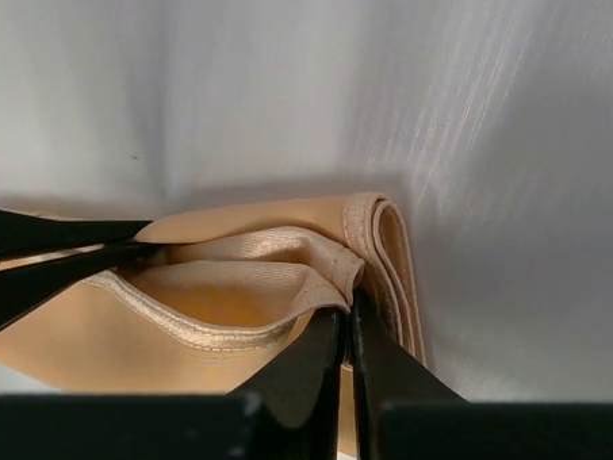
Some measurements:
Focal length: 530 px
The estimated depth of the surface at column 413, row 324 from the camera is 136 millimeters.
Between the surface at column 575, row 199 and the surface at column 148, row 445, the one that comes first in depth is the surface at column 148, row 445.
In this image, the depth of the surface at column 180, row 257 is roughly 180 millimeters.
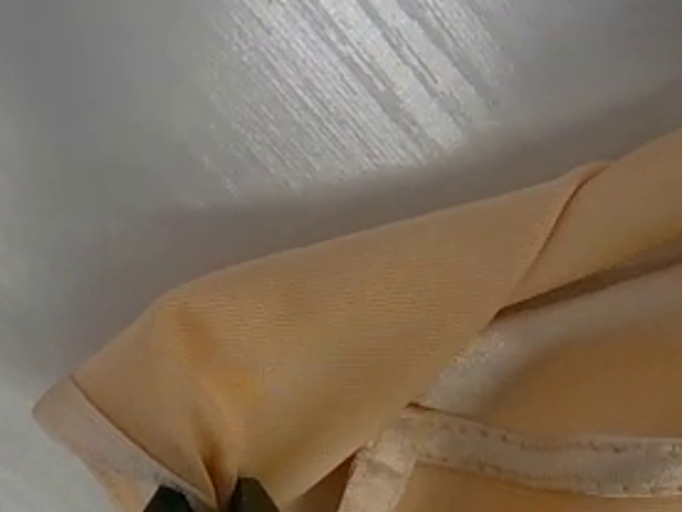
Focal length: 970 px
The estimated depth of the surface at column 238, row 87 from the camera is 139 millimeters.
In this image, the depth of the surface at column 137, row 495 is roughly 153 millimeters.
